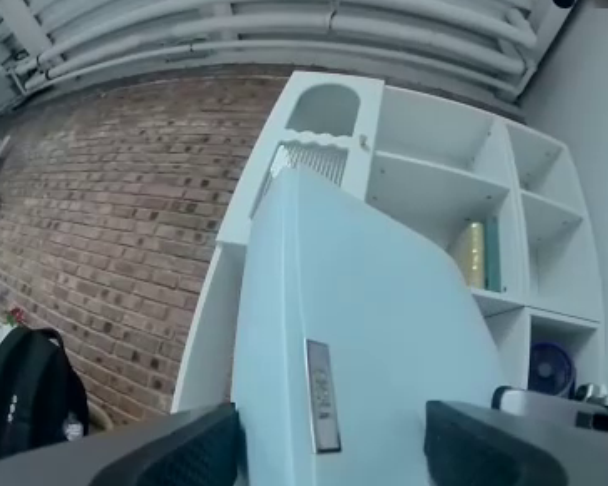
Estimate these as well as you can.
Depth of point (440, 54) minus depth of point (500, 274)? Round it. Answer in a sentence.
Taking point (500, 274) as the reference, point (440, 54) is farther away by 22 inches.
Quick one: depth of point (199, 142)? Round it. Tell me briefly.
Point (199, 142) has a depth from the camera of 47 inches.
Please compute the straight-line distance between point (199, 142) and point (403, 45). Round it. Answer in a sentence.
A string stretched from point (199, 142) to point (403, 45) would measure 46 inches.
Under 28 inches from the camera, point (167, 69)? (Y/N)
N.
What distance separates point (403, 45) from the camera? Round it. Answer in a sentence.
The distance from the camera to point (403, 45) comes out to 45 inches.
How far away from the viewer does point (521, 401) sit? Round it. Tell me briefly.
Point (521, 401) sits 5 inches from the camera.
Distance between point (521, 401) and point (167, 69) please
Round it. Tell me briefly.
Point (521, 401) and point (167, 69) sit about 91 inches from each other.
